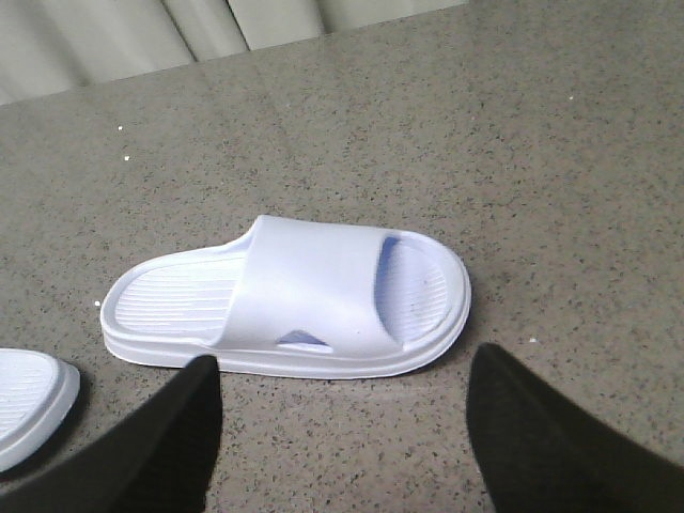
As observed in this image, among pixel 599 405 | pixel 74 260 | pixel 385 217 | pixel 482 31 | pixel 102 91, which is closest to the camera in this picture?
pixel 599 405

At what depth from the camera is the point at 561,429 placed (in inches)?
3.11

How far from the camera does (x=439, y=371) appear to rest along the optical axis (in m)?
0.279

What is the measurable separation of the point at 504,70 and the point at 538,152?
117 mm

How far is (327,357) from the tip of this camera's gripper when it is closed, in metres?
0.166

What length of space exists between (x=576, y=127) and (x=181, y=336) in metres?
0.305

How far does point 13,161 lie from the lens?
60.6 centimetres

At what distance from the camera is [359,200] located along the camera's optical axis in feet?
1.283

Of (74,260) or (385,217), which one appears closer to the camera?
(385,217)

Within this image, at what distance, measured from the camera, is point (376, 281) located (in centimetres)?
28.7

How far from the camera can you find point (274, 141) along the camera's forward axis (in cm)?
48.0

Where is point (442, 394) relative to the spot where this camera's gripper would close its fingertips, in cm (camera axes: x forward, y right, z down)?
(15.3, 4.9, 4.5)

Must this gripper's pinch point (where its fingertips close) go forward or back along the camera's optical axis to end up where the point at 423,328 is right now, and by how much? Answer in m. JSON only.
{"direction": "forward", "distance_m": 0.157}

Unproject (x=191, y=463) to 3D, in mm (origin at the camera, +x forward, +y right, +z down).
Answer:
(92, -27, 38)

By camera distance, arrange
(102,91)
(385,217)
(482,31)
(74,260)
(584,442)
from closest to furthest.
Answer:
1. (584,442)
2. (385,217)
3. (74,260)
4. (482,31)
5. (102,91)

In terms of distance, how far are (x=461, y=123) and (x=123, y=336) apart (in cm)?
29.2

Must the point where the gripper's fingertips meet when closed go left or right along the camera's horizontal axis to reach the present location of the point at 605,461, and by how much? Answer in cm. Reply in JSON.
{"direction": "right", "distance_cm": 3.4}

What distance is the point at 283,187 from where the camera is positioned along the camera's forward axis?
429mm

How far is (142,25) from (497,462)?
66.6 centimetres

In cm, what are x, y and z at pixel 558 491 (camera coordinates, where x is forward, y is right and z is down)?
(7.3, 2.9, 3.4)

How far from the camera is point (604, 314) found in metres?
0.275

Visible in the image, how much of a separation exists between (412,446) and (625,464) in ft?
0.657

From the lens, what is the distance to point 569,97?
0.403 metres

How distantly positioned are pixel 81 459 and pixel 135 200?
0.438 metres

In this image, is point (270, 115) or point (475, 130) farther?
point (270, 115)

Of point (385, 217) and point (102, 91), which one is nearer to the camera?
point (385, 217)

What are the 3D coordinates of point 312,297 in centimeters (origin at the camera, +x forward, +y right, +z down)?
(27.6, -1.8, 2.8)
